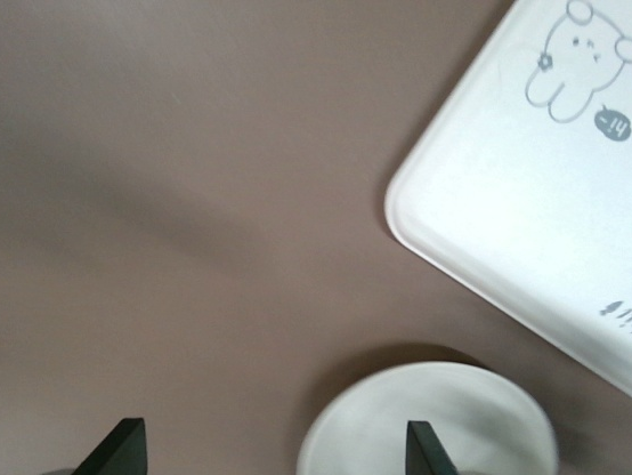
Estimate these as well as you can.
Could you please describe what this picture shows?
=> A white, rounded-corner tray or lid with a cartoon animal drawing and a round white dish are partly in view on a plain brown surface, with two dark gripper fingers at the bottom edge.
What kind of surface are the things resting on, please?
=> A plain, smooth brown surface, likely a tabletop.
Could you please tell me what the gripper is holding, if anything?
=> The gripper does not appear to be holding anything.
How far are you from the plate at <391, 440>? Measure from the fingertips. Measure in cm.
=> Approximately 23.0cm.
